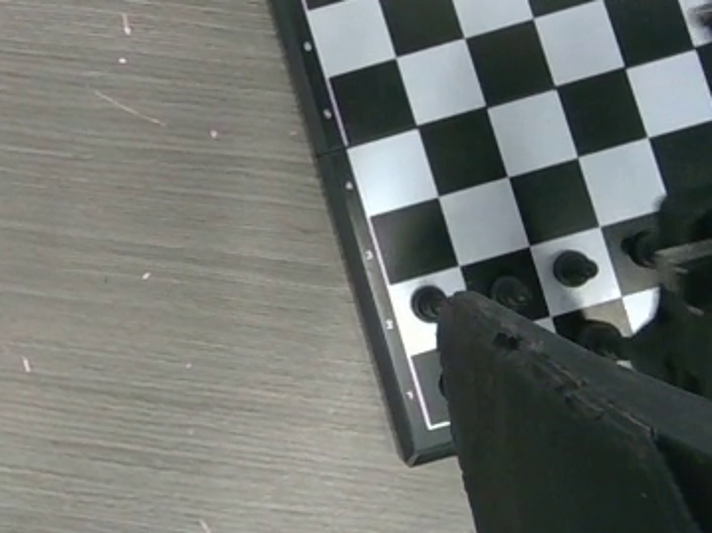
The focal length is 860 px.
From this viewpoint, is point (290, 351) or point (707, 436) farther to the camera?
point (290, 351)

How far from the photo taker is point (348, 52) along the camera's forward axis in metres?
0.38

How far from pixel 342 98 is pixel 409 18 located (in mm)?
47

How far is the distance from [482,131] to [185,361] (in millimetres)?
168

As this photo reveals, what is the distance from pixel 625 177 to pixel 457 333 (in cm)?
27.8

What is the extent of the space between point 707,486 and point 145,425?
0.34 meters

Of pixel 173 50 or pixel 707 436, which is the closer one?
pixel 707 436

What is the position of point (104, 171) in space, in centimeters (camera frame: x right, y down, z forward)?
(-11.7, -4.4, 38.5)

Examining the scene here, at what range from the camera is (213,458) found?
393mm

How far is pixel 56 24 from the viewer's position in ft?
1.25

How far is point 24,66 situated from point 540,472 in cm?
34.1

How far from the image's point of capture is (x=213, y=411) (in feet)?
1.29

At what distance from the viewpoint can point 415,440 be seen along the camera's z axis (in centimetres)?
38.8

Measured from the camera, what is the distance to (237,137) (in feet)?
1.29

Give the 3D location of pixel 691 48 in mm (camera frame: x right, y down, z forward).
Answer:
(144, -96, 401)

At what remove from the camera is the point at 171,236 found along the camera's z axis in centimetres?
38.9

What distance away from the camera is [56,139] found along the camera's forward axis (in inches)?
15.02

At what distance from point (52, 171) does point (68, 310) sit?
0.07m

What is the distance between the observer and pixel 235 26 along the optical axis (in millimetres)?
392

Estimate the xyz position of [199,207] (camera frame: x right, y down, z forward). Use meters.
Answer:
(-0.073, -0.027, 0.391)
